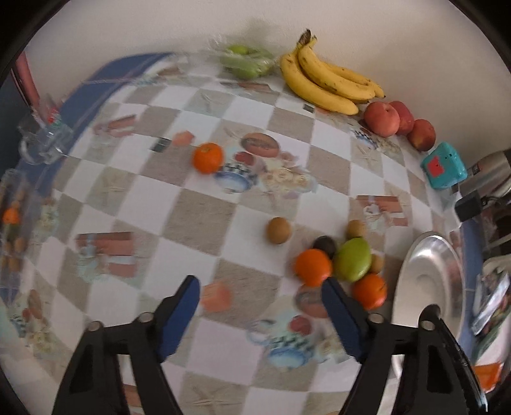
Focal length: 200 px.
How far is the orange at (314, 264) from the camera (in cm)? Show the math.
True span ≈ 3.3 cm
Endpoints: (299, 278), (327, 255)
Span in pixels = sqrt((327 - 299)^2 + (278 - 255)^2) = 36 px
Depth = focal length * true span / span in pixels = 200 * 3.3 / 36 = 18.3 cm
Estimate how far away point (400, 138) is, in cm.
32.6
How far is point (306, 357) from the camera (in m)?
0.167
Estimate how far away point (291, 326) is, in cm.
17.7
